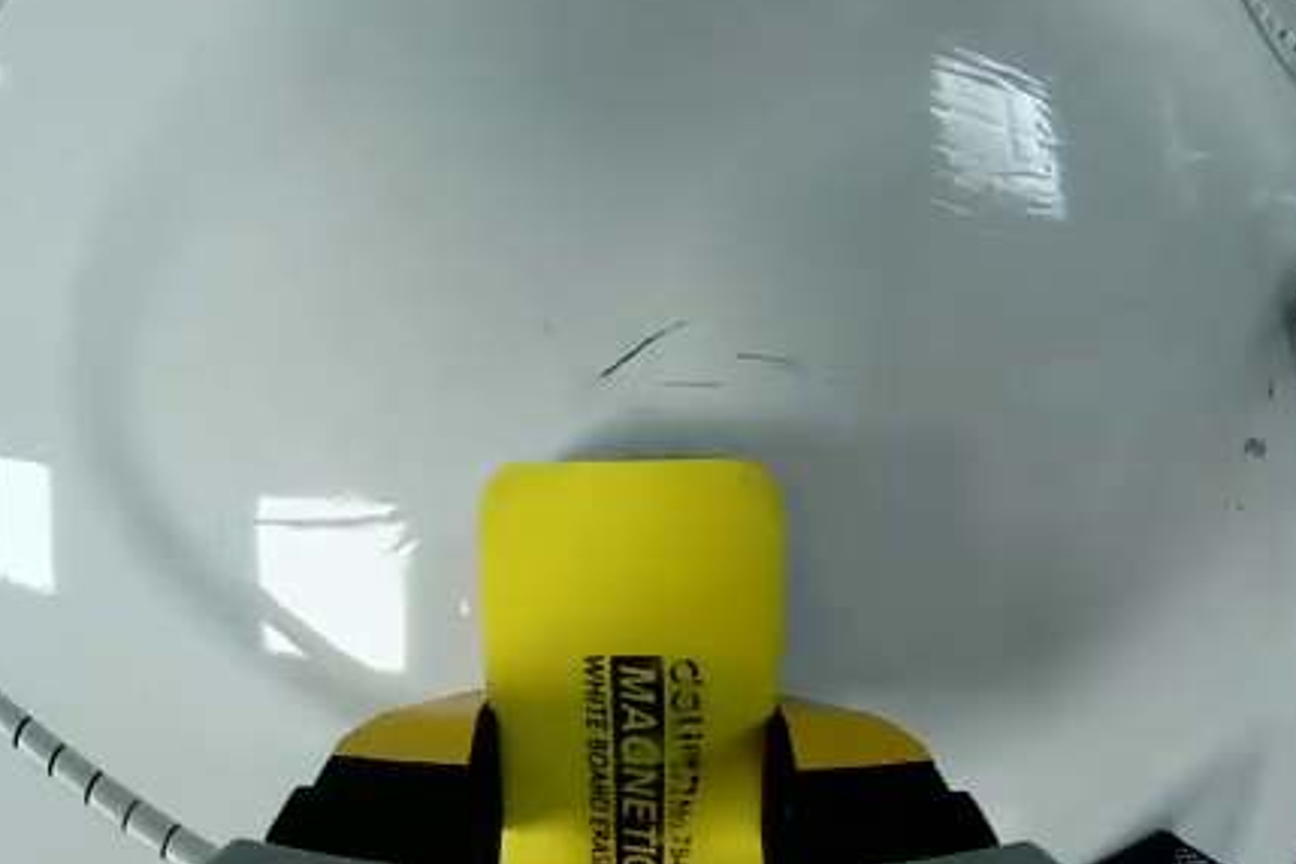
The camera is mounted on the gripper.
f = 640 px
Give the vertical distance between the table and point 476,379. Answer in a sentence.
It's 0.000m up.
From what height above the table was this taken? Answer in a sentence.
It's 0.137m up.
